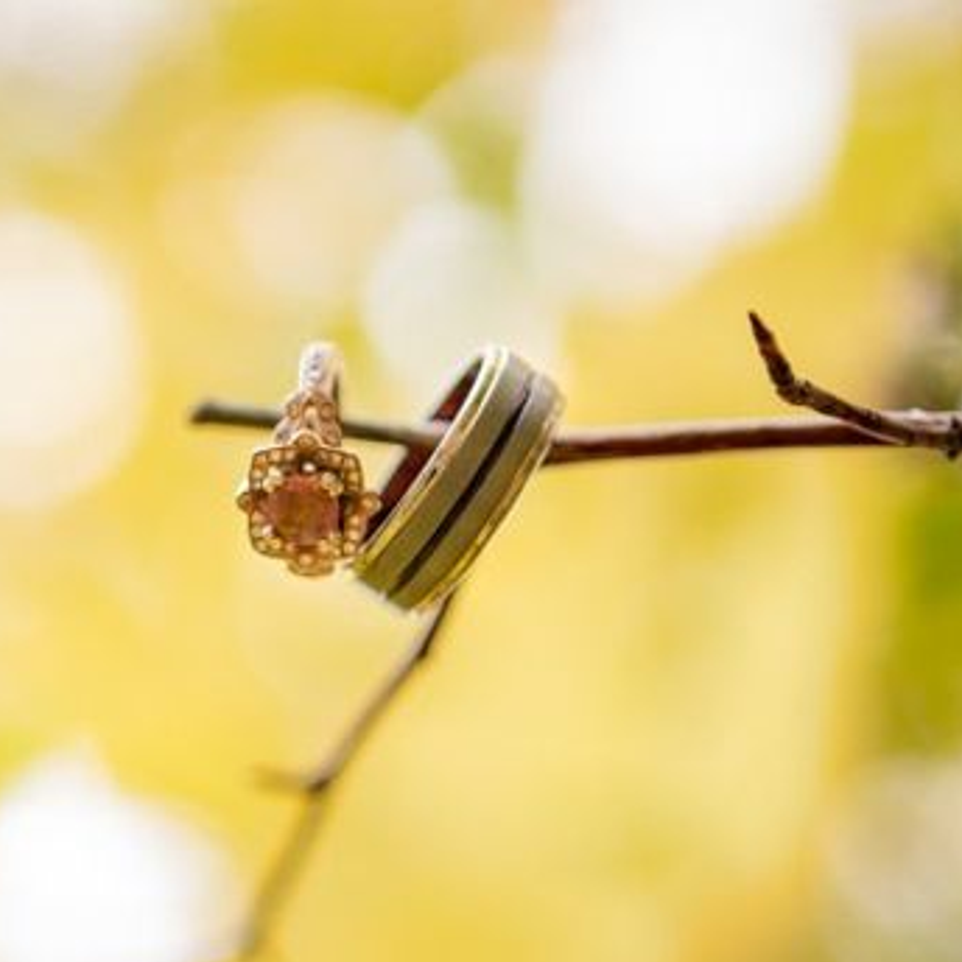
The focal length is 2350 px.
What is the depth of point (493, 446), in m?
0.194
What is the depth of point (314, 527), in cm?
20.2
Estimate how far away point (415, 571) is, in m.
0.199
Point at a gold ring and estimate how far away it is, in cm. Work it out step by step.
Position in the image: (462, 479)
Endpoints: (390, 599), (532, 367)
Size in pixels = sqrt((532 - 390)**2 + (599 - 367)**2) = 272 px
Actual size ~ 2.3 cm
Distance = focal length * actual size / size in pixels = 2350 * 2.3 / 272 = 19.9 cm
